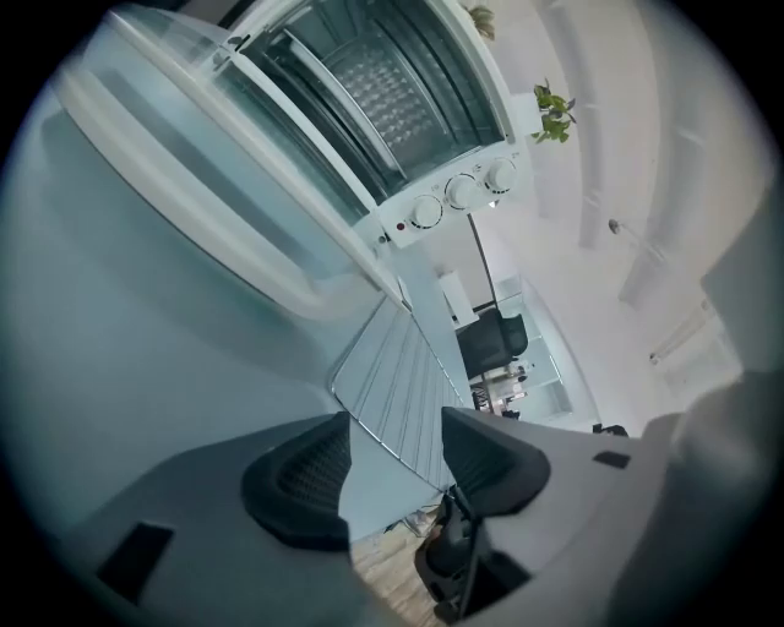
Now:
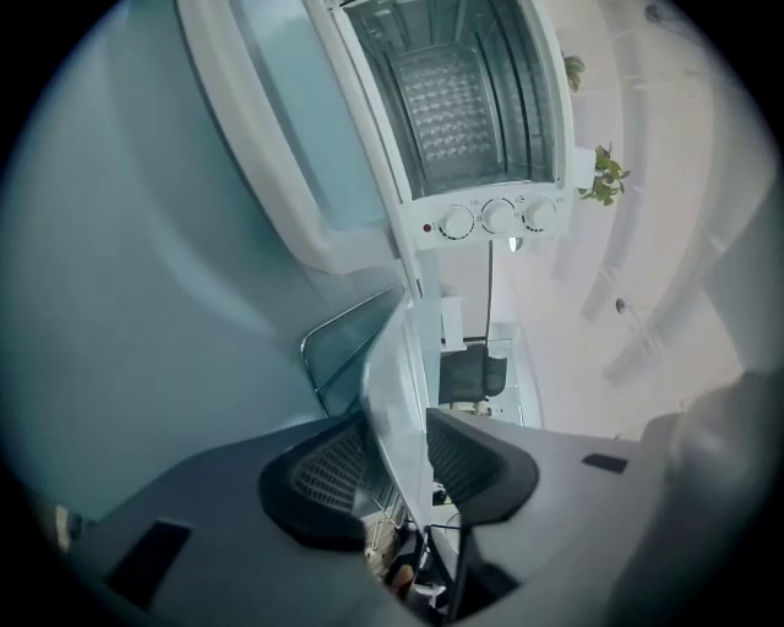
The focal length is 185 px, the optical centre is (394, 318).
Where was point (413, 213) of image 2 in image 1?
[383, 218]
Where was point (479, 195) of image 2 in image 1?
[437, 178]
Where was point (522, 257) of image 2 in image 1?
[504, 210]
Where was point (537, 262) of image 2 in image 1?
[519, 210]
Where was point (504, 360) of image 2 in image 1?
[519, 317]
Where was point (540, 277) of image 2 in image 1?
[528, 223]
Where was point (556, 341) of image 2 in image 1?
[564, 279]
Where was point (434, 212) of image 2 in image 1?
[401, 209]
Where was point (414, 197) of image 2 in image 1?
[379, 202]
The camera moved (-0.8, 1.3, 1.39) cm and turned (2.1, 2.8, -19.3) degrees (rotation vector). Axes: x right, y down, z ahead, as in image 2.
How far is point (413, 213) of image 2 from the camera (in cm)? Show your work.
Same point in image 1: (383, 218)
Lens distortion: too large to triangulate
Depth ≈ 25.0 cm
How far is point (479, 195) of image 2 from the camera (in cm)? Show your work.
Same point in image 1: (437, 178)
Lens distortion: too large to triangulate
Depth ≈ 21.3 cm
